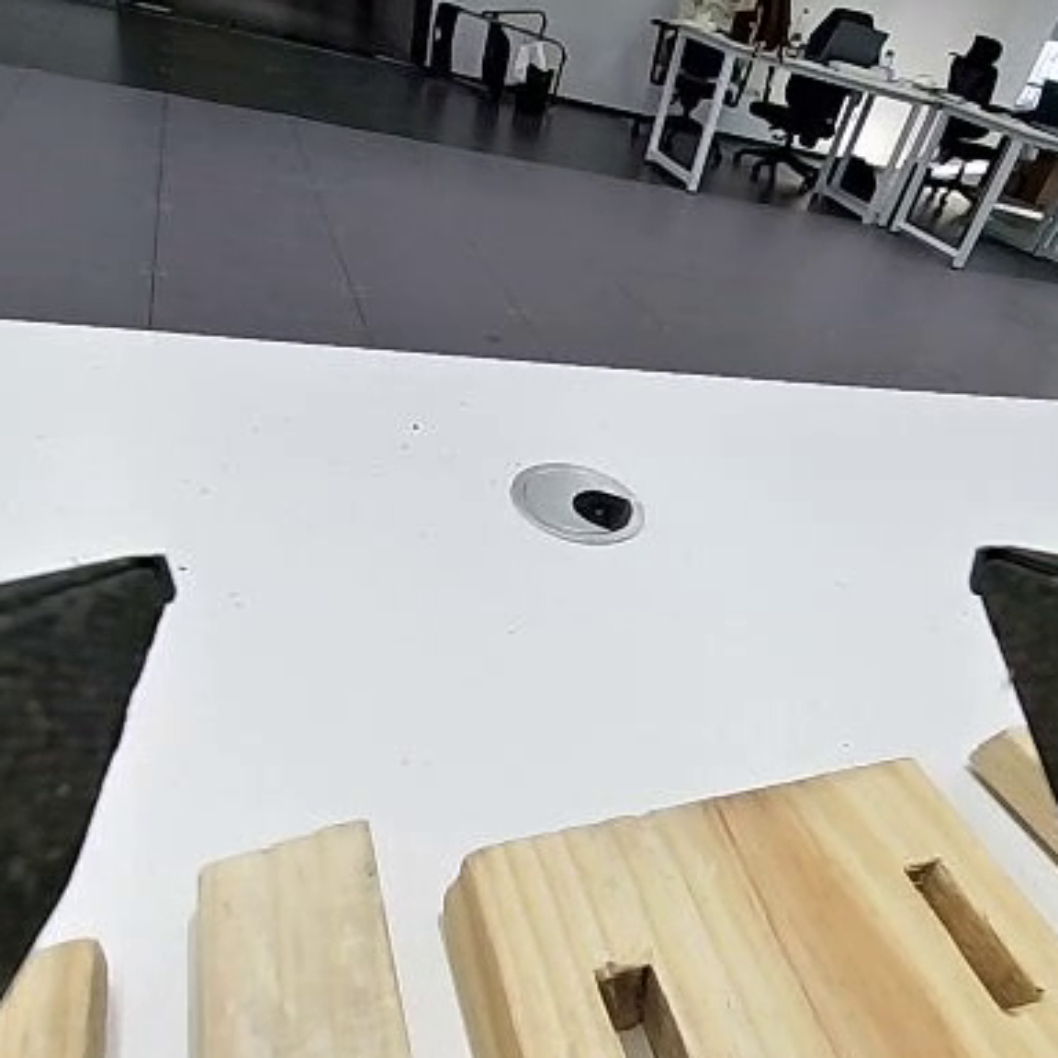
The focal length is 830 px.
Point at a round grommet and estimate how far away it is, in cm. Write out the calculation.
Position in the image: (571, 502)
Edges: (513, 482), (641, 525)
Size in pixels = sqrt((641 - 513)**2 + (525 - 482)**2) = 135 px
Actual size ~ 6.0 cm
Depth = focal length * actual size / size in pixels = 830 * 6.0 / 135 = 36.9 cm
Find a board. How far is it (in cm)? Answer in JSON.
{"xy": [805, 962], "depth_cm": 18.5}
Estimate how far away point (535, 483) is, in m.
0.374
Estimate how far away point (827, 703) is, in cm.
30.4
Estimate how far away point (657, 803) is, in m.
0.247
